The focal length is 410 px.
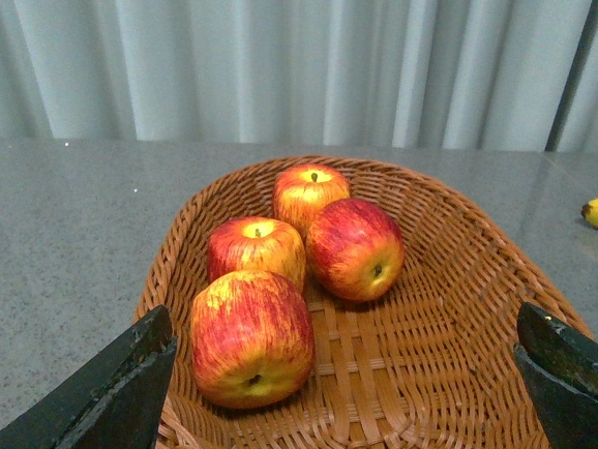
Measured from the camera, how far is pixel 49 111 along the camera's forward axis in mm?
642

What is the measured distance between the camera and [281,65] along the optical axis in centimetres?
63.2

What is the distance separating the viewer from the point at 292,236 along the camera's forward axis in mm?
274

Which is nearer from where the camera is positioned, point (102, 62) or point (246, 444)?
point (246, 444)

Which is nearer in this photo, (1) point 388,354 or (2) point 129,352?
(2) point 129,352

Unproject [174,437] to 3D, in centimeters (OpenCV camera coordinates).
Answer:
(-4.9, 8.4, 16.3)

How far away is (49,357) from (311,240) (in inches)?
7.71

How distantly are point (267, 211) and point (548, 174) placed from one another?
0.415 m

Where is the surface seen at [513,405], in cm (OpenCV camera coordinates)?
(4.6, 3.9, 8.8)

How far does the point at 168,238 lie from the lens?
0.294 metres

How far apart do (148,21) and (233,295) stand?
1.704 ft

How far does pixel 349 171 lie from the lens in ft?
1.340

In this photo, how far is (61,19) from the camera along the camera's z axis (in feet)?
1.928

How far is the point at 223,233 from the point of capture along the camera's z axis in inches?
10.65

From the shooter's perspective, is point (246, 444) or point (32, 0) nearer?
point (246, 444)

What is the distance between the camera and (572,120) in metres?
0.632

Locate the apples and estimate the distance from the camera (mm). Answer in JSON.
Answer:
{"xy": [250, 336], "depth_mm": 197}

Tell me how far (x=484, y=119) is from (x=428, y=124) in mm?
87
